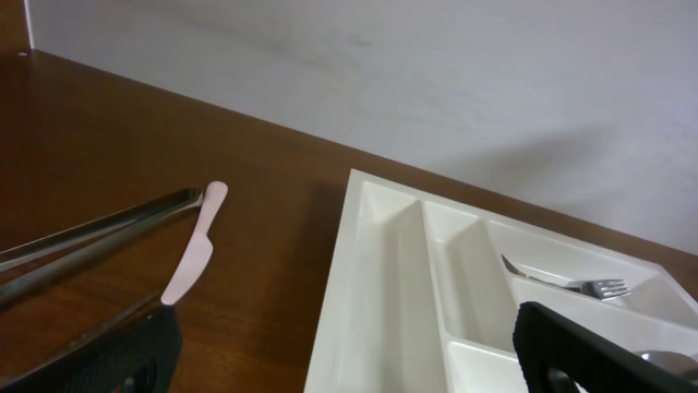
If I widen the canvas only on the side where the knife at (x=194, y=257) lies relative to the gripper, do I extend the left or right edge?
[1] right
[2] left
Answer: 2
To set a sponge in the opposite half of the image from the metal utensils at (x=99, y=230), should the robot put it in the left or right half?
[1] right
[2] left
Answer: 1
